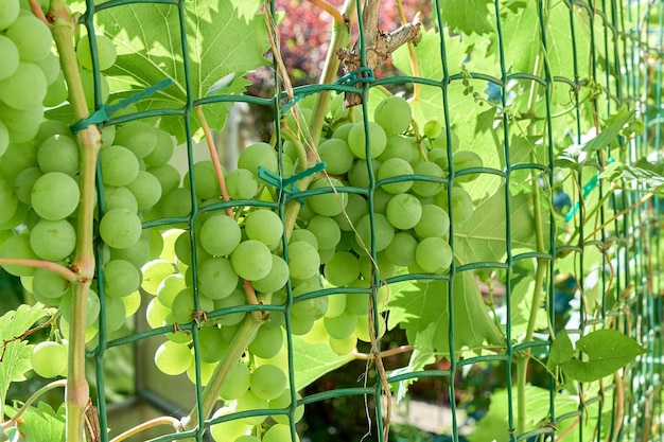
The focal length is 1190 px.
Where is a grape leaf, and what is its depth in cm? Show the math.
Pixel: (436, 316)
Edge pixels: (389, 305), (498, 328)
Span in pixels = √((498 − 389)² + (328 − 305)²) = 111 px
Real span ≈ 6.8 cm
Distance = focal length × real span ÷ span in pixels = 1190 × 6.8 ÷ 111 = 72.9 cm
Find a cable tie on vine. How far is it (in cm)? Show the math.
Pixel: (118, 106)
Edge pixels: (71, 129), (172, 80)
Span in pixels = √((172 − 71)² + (129 − 80)²) = 112 px
Real span ≈ 5.0 cm
Distance = focal length × real span ÷ span in pixels = 1190 × 5.0 ÷ 112 = 53.1 cm
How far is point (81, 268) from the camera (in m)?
0.52
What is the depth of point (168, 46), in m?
0.58
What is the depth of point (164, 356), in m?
0.61
